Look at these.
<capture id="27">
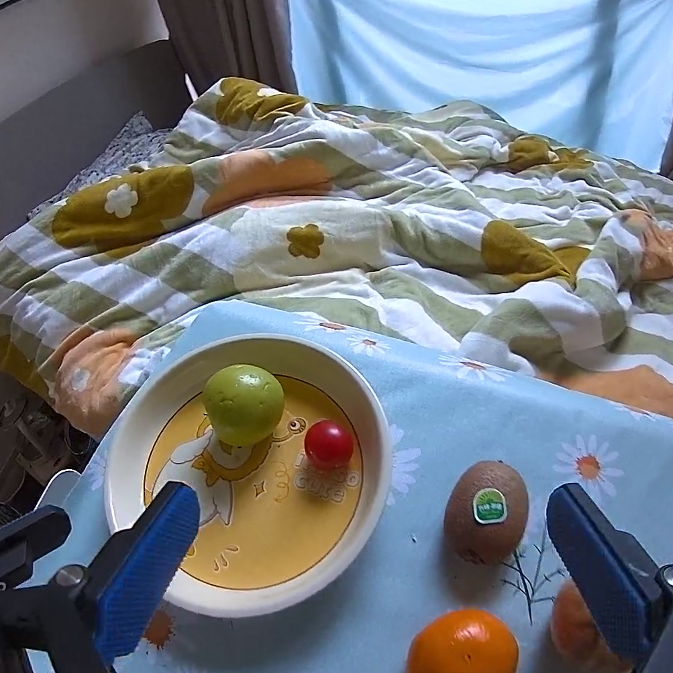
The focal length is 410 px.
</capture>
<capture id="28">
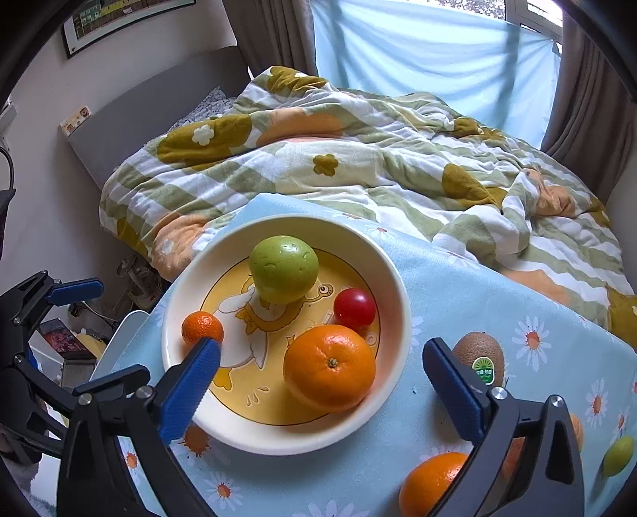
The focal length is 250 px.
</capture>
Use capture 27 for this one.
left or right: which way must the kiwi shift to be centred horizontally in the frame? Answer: Left.
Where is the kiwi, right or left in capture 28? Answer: Right.
